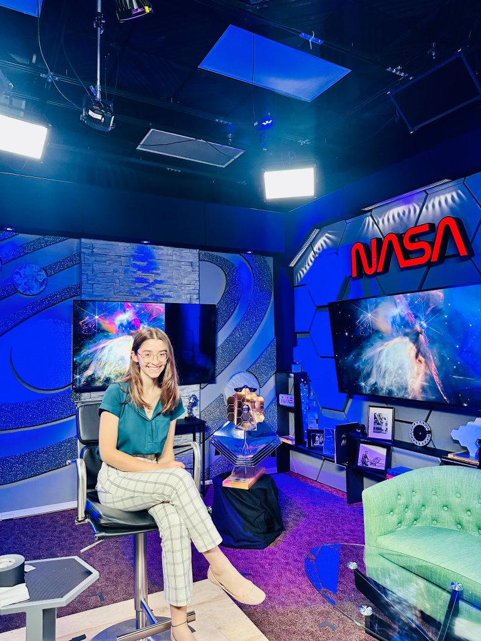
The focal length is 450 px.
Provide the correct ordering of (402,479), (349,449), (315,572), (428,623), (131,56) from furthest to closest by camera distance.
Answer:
(349,449) > (131,56) > (402,479) > (315,572) > (428,623)

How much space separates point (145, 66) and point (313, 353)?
11.2 feet

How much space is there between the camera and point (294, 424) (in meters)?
5.23

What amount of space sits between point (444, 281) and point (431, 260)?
0.70 feet

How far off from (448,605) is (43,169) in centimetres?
459

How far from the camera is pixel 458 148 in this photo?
3.52 metres

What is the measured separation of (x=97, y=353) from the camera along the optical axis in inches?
178

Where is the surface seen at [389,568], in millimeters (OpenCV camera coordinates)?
(649, 1080, 1945)

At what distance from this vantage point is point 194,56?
3.12 metres

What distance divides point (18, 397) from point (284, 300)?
3183 millimetres

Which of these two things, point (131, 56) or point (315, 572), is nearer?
point (315, 572)

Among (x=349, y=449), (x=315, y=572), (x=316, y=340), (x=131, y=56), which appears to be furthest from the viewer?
(x=316, y=340)

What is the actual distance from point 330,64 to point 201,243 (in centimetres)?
239

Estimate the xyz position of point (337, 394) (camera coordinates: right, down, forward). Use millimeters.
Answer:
(1062, 802, 4863)

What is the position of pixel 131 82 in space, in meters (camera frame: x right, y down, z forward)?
(-0.83, -1.81, 3.41)

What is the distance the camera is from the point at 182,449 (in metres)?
4.98

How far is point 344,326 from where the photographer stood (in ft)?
15.0

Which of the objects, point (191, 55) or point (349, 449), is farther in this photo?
point (349, 449)

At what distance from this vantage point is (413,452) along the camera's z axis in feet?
12.5

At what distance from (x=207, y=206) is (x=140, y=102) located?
168 cm

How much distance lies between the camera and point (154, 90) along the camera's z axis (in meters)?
3.52

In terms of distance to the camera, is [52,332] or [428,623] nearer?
[428,623]

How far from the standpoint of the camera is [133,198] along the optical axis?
472cm
